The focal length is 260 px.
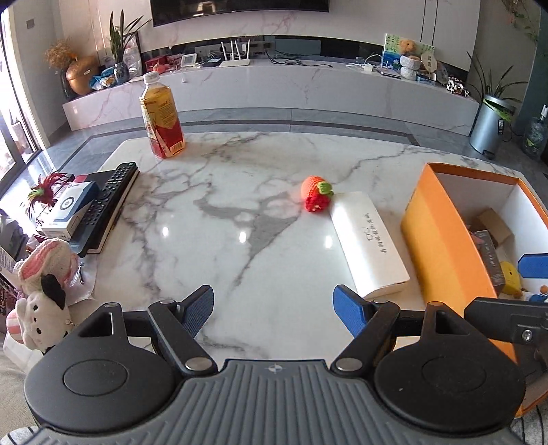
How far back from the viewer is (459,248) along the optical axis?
0.660 feet

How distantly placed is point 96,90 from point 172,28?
31.48 inches

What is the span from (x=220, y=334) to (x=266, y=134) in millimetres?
424

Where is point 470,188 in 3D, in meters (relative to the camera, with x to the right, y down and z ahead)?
(0.282, -0.059, 0.285)

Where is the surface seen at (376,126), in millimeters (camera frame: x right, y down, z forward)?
(641, -649, 1430)

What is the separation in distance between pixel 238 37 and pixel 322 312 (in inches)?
72.62

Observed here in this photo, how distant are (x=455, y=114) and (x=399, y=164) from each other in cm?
157.3

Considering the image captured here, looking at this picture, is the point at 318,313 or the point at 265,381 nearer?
the point at 265,381

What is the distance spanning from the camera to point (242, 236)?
34.3 centimetres

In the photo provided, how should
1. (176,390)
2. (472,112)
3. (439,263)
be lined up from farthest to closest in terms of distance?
1. (472,112)
2. (439,263)
3. (176,390)

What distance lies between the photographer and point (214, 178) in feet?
1.41

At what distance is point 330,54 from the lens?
4.904 feet

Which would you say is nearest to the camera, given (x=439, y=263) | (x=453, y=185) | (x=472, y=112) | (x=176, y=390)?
(x=176, y=390)

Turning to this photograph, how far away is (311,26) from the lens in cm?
130.9

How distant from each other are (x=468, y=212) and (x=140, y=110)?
205.2 cm

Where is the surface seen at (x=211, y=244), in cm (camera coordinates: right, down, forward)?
(-8.4, 2.1, 33.4)

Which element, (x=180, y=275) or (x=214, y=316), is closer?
(x=214, y=316)

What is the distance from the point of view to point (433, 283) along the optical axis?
24.9 cm

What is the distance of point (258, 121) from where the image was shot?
1.44 metres

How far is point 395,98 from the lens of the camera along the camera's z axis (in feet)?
4.62

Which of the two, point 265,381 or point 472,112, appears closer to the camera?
point 265,381

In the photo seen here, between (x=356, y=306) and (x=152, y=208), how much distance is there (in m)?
0.37

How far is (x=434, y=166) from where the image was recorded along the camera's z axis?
10.47 inches
